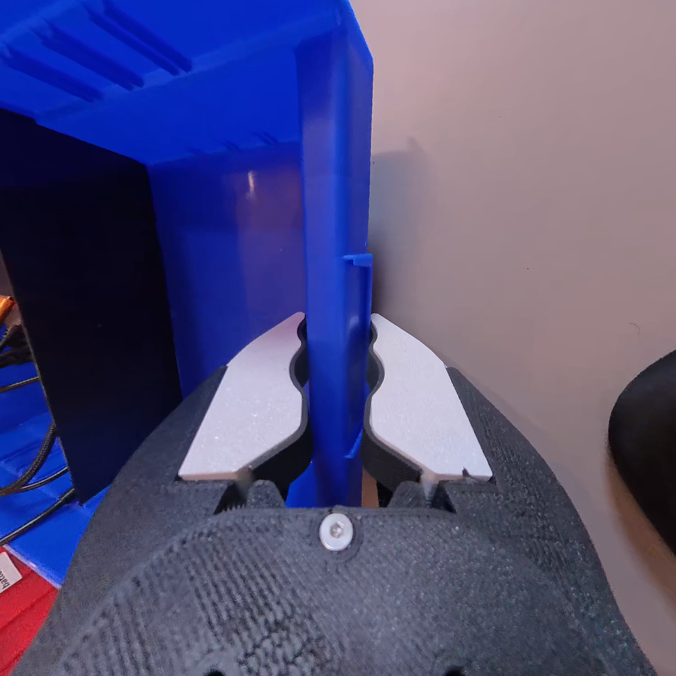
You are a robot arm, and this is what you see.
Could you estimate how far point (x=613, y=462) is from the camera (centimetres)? About 12.1 centimetres
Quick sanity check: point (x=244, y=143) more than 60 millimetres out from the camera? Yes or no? Yes
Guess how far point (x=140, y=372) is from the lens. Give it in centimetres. About 18.0 centimetres
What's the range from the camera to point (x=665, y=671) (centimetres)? About 13.4 centimetres
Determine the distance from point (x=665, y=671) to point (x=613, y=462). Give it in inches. About 4.4 inches
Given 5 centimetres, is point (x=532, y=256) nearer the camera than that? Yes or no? No
